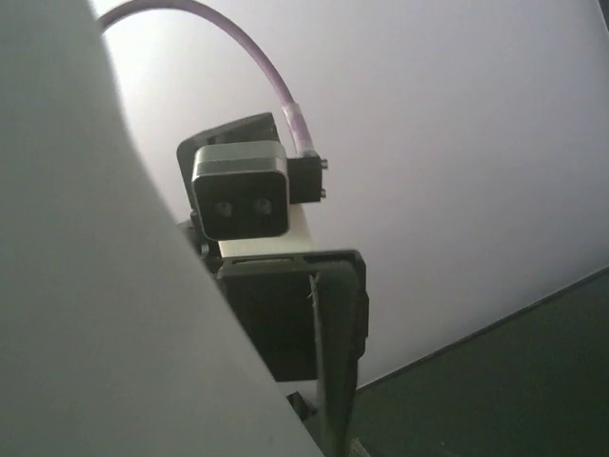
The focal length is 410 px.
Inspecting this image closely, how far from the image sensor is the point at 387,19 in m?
0.633

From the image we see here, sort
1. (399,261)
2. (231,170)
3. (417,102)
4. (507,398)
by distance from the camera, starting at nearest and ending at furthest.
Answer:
(231,170)
(507,398)
(417,102)
(399,261)

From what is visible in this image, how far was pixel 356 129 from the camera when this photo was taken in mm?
673

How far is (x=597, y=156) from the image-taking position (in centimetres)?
71.8

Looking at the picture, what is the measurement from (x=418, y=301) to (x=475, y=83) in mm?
374

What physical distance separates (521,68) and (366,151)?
10.40 inches

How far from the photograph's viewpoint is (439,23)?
2.102 ft

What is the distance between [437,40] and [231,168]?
0.584 m

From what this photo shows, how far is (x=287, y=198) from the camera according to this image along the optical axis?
0.189m

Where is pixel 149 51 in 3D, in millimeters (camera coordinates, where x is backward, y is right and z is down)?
(-608, -237, -271)

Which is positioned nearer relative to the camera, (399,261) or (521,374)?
(521,374)

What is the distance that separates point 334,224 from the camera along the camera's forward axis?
0.712 meters

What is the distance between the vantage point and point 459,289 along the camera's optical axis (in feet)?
2.511

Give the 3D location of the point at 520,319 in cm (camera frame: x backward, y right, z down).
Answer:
(-68.9, 34.1, 14.4)

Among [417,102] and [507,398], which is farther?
[417,102]

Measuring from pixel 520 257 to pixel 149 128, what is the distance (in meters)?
0.667

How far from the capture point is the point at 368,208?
2.329 feet

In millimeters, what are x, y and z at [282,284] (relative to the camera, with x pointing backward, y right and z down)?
(-193, -11, 26)

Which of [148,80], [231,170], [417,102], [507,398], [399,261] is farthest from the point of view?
[399,261]

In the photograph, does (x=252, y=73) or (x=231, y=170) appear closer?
(x=231, y=170)

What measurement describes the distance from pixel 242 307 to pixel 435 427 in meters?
0.504

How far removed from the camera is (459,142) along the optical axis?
69.3cm

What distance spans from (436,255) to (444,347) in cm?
15.5
